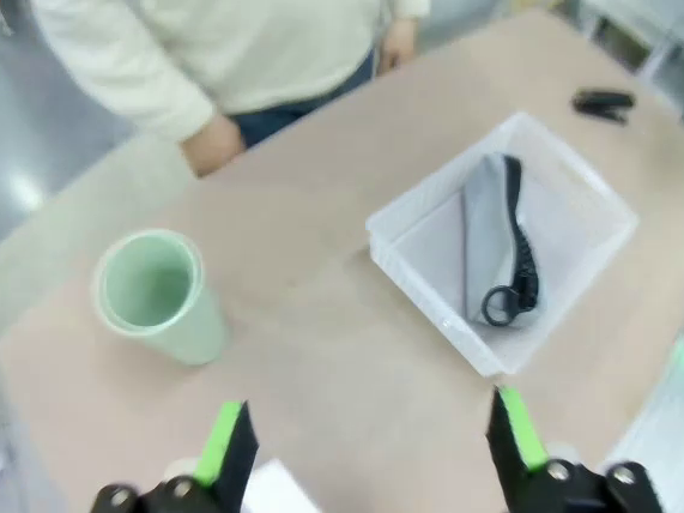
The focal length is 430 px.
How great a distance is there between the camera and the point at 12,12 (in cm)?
204.5

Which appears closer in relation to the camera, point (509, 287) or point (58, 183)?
point (509, 287)

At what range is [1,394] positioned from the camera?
1.107 m

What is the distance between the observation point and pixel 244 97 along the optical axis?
0.578m

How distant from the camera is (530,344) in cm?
40.2

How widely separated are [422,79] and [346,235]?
0.311 m

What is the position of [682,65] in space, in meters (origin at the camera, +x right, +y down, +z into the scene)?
(1.250, -0.719, 1.131)

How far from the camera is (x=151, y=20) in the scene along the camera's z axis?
1.403 ft

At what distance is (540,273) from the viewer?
1.676 feet

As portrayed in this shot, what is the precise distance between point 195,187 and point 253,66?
0.177 meters

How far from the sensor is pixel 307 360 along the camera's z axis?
455 millimetres

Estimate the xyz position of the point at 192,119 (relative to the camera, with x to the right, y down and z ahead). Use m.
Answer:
(-0.183, -0.169, 0.494)

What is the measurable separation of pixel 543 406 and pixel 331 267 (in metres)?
0.297

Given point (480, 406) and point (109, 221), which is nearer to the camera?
point (480, 406)

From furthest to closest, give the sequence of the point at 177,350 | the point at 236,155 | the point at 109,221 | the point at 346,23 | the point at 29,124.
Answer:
the point at 29,124 → the point at 109,221 → the point at 236,155 → the point at 346,23 → the point at 177,350

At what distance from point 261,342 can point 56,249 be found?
4.184 ft

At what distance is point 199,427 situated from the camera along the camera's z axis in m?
0.415

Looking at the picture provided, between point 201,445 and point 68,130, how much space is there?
1.727 metres

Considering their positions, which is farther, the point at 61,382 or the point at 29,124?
the point at 29,124

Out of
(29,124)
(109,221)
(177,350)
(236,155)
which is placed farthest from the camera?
(29,124)

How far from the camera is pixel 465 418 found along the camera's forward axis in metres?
0.434

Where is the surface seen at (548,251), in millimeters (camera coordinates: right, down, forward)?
(269, -9, 526)

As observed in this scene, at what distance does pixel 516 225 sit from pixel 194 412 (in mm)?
421
